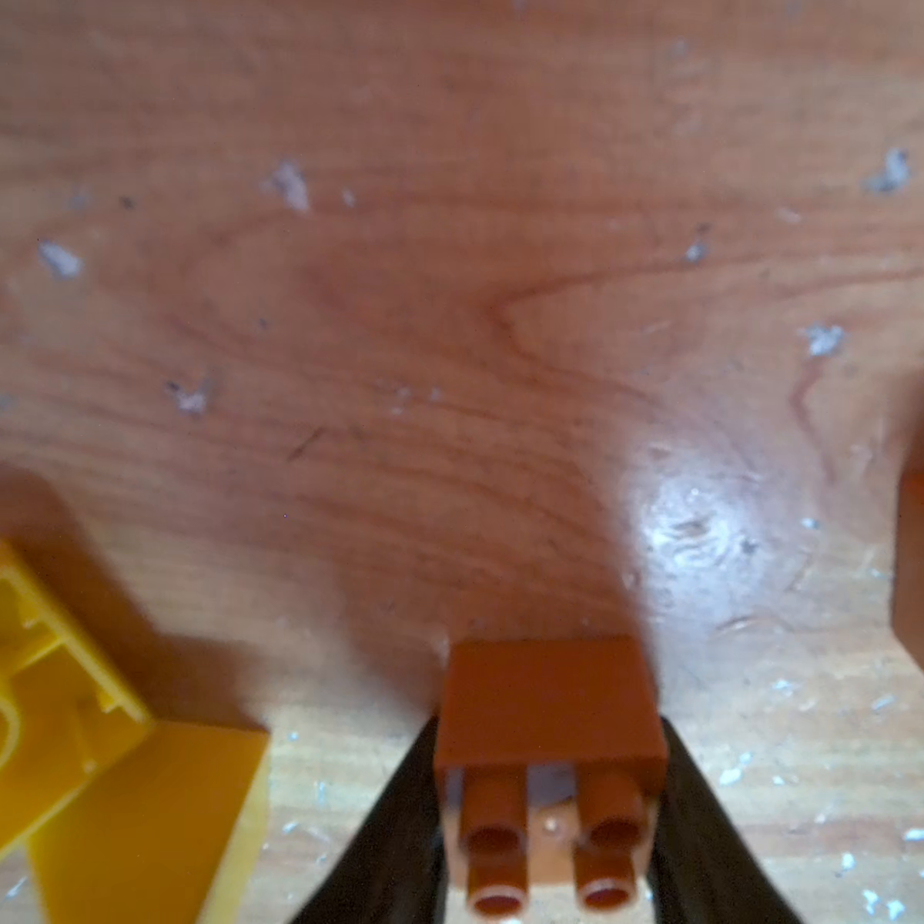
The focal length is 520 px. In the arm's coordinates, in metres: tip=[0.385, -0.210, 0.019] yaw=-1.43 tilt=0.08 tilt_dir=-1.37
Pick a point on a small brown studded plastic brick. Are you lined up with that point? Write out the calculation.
Small brown studded plastic brick: at (547, 694)
Where the gripper would land: (537, 739)
Offset right in the picture: about 0.001 m
Offset up in the picture: about 0.021 m
Picture right, in the arm's axes = (cos(yaw), sin(yaw)) = (cos(-1.43), sin(-1.43)) = (0.140, -0.990)
Picture up, in the arm's axes = (-sin(yaw), cos(yaw)) = (0.990, 0.140)
Move = offset right * picture right + offset up * picture up = 0.001 * (0.140, -0.990) + 0.021 * (0.990, 0.140) = (0.021, 0.002) m
Goal = tip + move = (0.385, -0.210) + (0.021, 0.002) = (0.406, -0.208) m
Length of the move = sqrt(0.021^2 + 0.002^2) = 0.021 m
Lined up (within 0.02 m)? 0.021 >= 0.02, so no
